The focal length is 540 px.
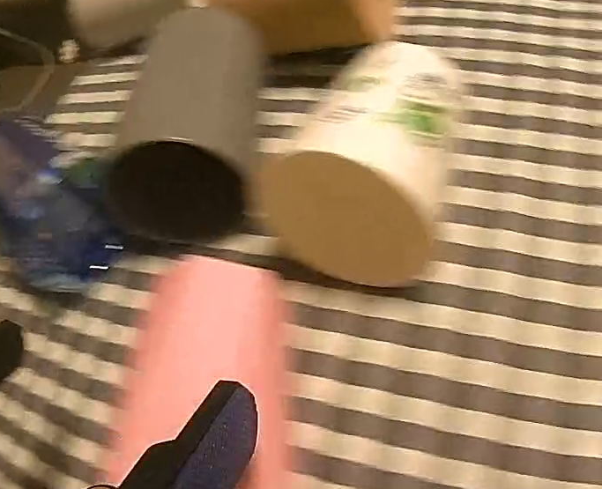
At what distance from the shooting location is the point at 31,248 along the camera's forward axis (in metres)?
0.227

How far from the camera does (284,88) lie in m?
0.294

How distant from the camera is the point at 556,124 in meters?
0.224

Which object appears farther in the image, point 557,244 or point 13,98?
point 13,98

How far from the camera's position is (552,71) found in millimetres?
242

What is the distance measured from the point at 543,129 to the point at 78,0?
325 millimetres

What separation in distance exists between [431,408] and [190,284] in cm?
9.3

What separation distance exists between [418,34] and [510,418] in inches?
8.44

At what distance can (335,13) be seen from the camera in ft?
0.812

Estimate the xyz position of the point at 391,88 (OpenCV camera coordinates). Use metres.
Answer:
(0.031, -0.056, 0.186)

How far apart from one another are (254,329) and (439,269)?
0.077 m

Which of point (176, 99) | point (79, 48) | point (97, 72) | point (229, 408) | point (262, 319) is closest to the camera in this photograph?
point (229, 408)

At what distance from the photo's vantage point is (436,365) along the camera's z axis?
18.8 cm

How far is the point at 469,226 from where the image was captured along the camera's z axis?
0.212 metres

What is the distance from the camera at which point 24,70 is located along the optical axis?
89.3 cm

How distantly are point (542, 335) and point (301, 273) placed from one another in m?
0.100

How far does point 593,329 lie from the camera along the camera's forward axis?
17.3cm

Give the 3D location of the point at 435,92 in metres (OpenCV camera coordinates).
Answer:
(0.049, -0.057, 0.193)

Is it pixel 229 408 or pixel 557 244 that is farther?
pixel 557 244

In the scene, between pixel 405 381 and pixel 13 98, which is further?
pixel 13 98

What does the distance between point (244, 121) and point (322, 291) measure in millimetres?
78

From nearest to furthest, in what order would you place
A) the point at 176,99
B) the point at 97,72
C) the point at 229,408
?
the point at 229,408 < the point at 176,99 < the point at 97,72

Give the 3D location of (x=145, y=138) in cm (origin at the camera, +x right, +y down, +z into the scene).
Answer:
(-6.1, -4.0, 20.2)
